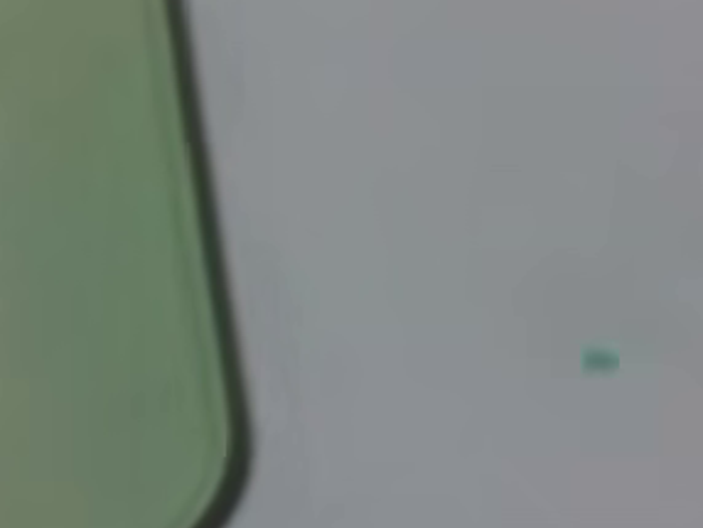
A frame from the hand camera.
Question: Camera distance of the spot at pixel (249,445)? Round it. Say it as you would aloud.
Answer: thirty-seven centimetres

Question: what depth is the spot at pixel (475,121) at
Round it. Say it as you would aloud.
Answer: forty centimetres

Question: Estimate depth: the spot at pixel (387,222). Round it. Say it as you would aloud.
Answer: thirty-nine centimetres

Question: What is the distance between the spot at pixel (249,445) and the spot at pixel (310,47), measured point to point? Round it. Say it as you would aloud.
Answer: eleven centimetres

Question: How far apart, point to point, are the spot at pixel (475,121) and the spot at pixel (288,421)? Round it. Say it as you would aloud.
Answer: nine centimetres

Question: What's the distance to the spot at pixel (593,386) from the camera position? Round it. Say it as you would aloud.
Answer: thirty-nine centimetres

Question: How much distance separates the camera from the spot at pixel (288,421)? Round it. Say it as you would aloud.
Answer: thirty-eight centimetres

